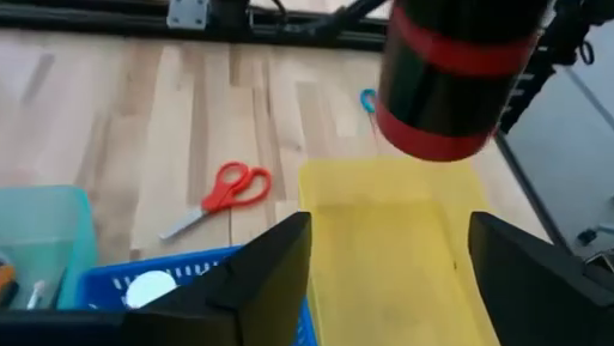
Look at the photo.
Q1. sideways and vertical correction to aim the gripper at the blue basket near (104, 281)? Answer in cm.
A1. Left 19.6 cm; down 12.4 cm.

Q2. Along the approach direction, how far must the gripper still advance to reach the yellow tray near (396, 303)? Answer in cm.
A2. 20.6 cm.

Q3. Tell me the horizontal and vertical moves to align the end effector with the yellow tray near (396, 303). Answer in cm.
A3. Right 2.5 cm; down 20.1 cm.

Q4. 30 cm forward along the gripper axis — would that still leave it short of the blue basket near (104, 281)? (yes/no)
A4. No.

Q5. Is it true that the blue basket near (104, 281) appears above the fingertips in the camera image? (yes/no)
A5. No.

